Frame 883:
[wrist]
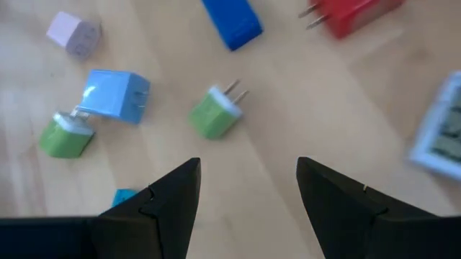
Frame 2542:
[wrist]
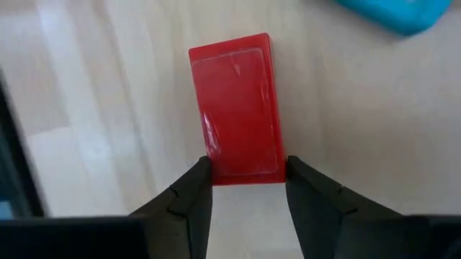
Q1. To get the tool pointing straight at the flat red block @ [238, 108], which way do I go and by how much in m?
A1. left: 0.007 m, then up: 0.031 m

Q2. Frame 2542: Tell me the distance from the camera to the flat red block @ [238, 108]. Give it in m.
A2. around 0.090 m

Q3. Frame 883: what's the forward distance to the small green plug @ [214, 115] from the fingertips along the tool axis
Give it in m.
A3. around 0.076 m

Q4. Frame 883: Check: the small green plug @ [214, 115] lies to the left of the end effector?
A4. yes

